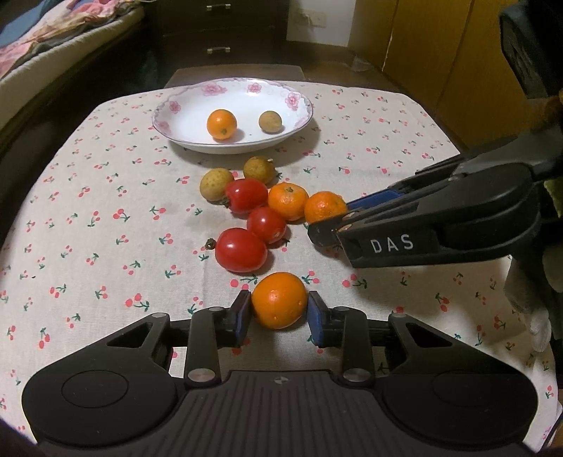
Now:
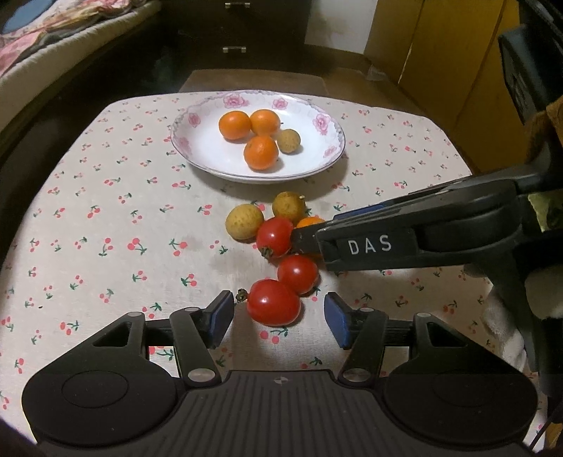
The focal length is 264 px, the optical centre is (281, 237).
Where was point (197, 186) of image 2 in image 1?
[177, 162]
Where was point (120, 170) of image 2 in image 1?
[109, 156]
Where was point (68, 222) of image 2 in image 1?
[61, 203]
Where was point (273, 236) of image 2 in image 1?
[241, 192]
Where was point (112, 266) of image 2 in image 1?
[99, 234]
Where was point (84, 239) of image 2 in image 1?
[75, 215]
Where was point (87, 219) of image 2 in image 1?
[78, 198]
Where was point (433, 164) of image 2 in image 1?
[408, 132]
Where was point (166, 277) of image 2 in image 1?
[145, 238]
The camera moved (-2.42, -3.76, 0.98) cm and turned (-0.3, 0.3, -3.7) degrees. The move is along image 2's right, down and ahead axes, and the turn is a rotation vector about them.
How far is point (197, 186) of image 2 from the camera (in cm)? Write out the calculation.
Match in image 1: (177, 162)
Lens distortion: too large to triangulate
Estimated depth ≈ 24.1 cm
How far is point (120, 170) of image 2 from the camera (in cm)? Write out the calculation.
Match in image 1: (109, 156)
Lens distortion: too large to triangulate
Estimated depth ≈ 24.3 cm
